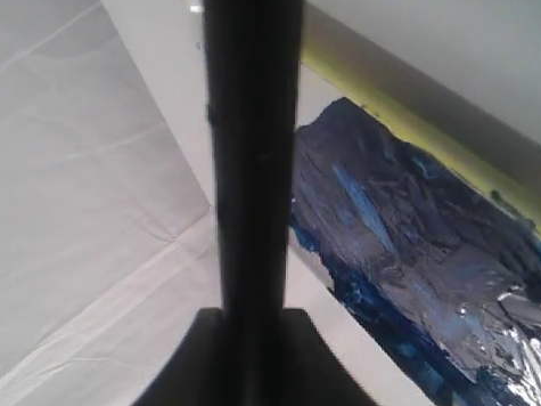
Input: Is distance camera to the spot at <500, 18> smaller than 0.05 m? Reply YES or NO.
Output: NO
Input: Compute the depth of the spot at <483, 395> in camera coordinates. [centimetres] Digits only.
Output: 24.7
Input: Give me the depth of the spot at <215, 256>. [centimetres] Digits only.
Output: 81.7
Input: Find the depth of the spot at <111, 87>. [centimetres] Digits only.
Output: 57.4
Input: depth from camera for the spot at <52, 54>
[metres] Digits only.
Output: 0.522
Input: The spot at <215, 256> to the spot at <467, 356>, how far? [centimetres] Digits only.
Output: 60.5
